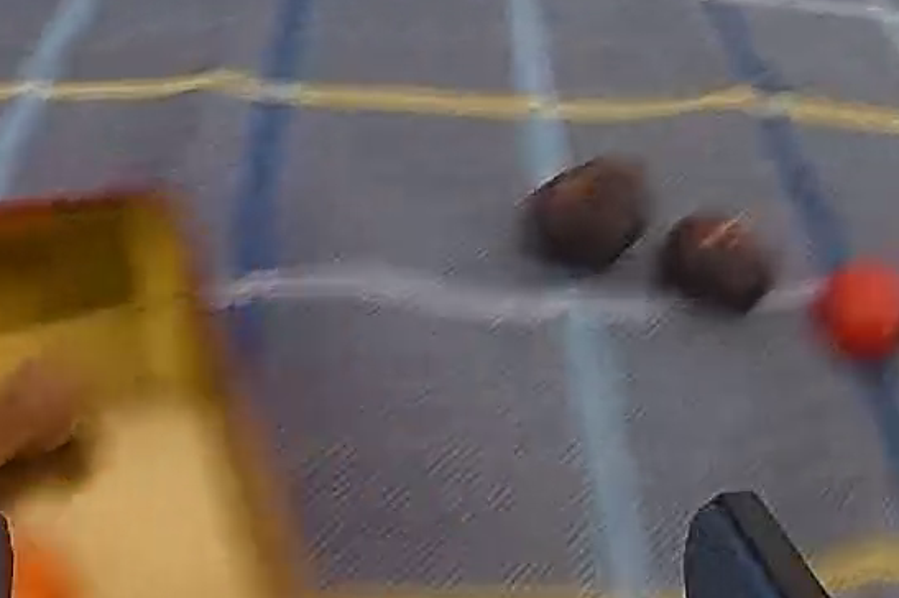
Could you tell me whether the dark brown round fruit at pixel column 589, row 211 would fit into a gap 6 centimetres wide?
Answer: yes
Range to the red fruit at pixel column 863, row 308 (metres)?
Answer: Somewhere near 0.288 metres.
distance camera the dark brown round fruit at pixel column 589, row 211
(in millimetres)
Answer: I'd say 315 millimetres.
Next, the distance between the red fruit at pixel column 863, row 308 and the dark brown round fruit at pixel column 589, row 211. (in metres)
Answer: That's roughly 0.094 metres.
